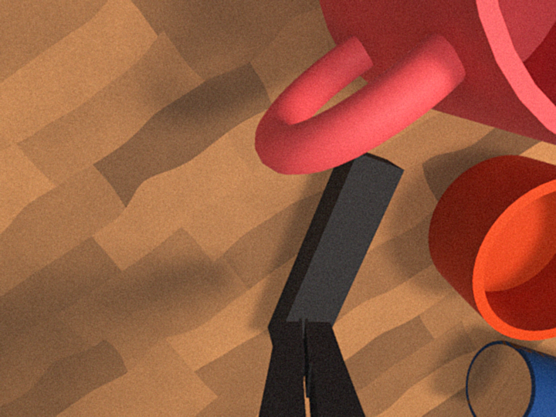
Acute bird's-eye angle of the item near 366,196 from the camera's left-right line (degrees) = 69
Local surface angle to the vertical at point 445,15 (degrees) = 0
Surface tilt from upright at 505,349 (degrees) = 0
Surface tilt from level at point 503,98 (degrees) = 90
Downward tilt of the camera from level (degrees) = 68
